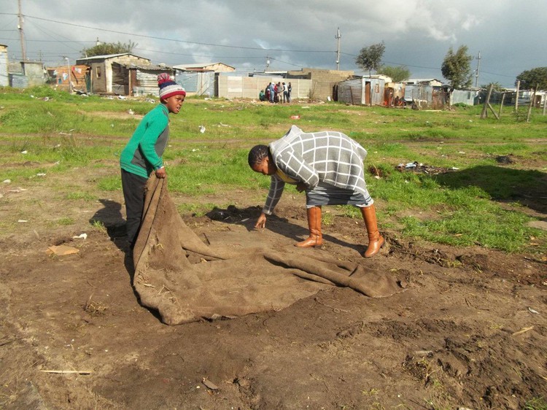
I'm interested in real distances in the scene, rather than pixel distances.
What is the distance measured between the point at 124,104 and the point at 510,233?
67.0ft

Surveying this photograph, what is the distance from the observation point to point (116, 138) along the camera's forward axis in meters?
13.1

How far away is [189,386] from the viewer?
8.84 feet

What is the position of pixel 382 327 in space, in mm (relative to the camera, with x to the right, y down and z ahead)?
(777, 870, 3363)

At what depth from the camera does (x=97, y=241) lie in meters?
5.16

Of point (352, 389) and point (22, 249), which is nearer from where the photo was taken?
point (352, 389)

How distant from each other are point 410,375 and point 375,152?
960 centimetres

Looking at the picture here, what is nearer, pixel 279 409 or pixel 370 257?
pixel 279 409

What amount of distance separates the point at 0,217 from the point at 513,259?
597 centimetres

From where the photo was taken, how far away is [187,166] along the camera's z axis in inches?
364

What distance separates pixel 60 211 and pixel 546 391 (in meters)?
5.73

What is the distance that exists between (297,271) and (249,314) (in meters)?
0.76

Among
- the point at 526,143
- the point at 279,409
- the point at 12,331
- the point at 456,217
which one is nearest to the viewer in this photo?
the point at 279,409

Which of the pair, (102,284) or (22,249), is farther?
(22,249)

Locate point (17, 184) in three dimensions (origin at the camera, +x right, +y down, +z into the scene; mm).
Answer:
(-4140, -324, 7625)

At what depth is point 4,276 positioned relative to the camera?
4.15 metres

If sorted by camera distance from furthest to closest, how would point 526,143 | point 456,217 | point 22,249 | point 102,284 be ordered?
point 526,143
point 456,217
point 22,249
point 102,284

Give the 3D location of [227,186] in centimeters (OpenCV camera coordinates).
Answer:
(-77, -32, 801)

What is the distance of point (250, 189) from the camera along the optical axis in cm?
786

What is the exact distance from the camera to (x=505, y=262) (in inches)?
187

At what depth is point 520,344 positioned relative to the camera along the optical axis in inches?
122

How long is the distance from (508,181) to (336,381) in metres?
7.30

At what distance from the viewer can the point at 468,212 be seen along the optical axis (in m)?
6.70
